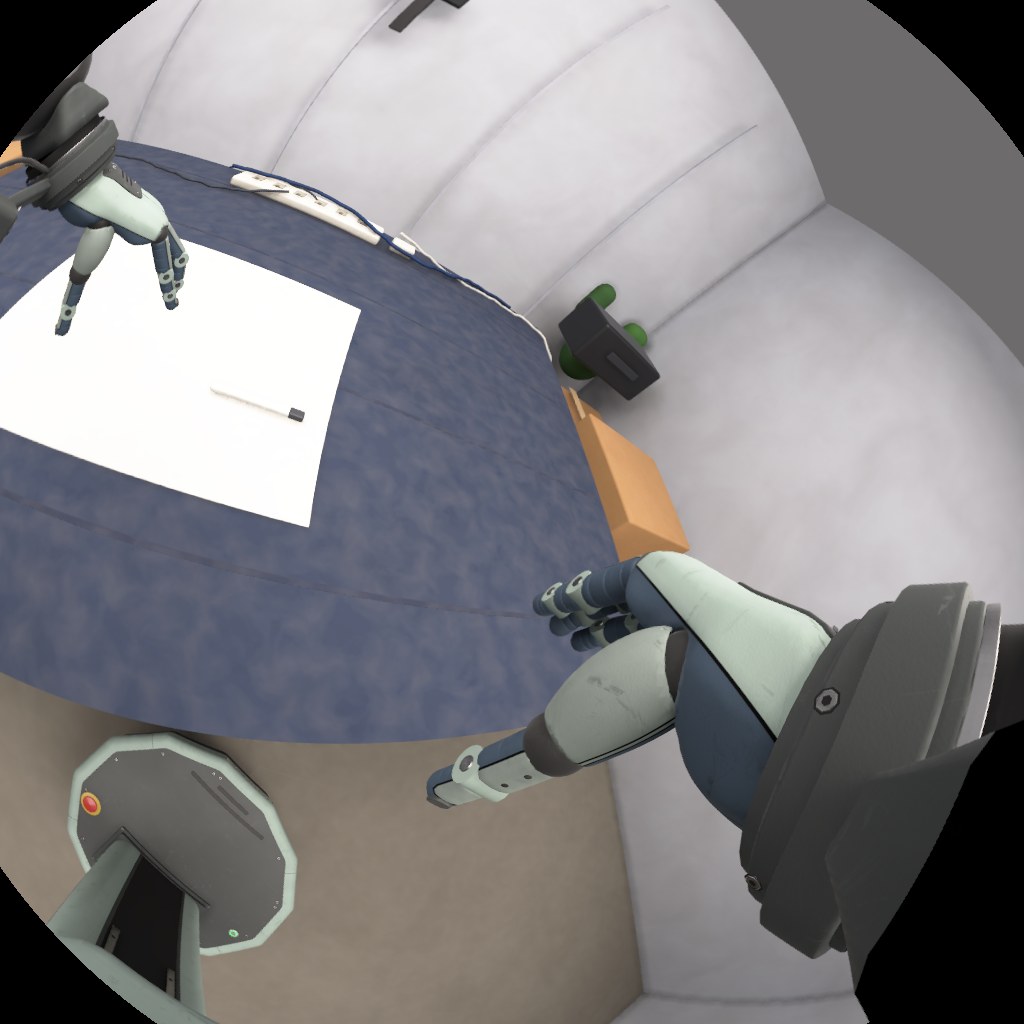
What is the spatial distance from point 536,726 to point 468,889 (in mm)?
1381

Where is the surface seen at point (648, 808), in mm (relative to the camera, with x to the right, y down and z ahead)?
(615, 1337, 1244)

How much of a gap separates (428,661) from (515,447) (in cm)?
50.6

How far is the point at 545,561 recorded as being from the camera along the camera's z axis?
67.4 cm

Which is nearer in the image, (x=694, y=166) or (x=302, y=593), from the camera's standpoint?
(x=302, y=593)

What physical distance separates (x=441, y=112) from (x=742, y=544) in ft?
7.008

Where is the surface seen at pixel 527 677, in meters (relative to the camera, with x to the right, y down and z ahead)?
(0.023, 0.240, 0.510)

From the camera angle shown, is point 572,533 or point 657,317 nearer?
point 572,533

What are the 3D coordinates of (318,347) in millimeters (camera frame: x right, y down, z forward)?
(-326, -277, 533)

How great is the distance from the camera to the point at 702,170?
3.549ft

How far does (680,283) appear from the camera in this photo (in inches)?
65.56

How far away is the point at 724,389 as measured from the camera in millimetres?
1535

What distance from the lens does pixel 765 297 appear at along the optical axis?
140.1 cm

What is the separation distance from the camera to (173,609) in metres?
0.245

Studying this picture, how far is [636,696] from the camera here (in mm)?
68

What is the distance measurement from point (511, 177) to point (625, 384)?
1.106 meters

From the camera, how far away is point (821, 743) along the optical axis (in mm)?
29

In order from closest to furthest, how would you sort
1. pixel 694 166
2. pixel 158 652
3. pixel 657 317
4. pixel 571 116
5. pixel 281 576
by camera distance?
pixel 158 652, pixel 281 576, pixel 571 116, pixel 694 166, pixel 657 317

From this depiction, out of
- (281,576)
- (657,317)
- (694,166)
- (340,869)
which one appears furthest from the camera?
(657,317)

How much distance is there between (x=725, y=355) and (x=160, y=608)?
2111mm

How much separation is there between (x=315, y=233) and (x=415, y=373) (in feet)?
1.823

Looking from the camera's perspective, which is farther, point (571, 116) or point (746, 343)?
point (746, 343)

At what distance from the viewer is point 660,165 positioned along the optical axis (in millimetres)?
1088
